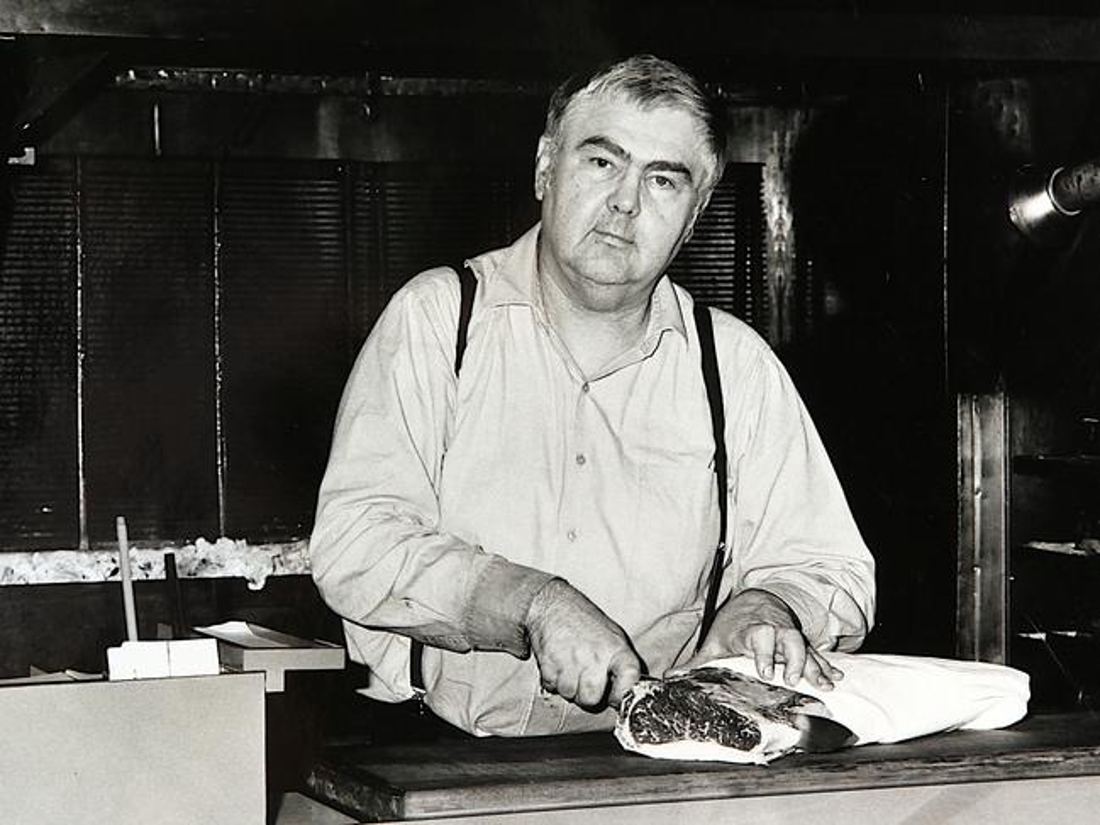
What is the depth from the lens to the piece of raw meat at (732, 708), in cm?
180.5
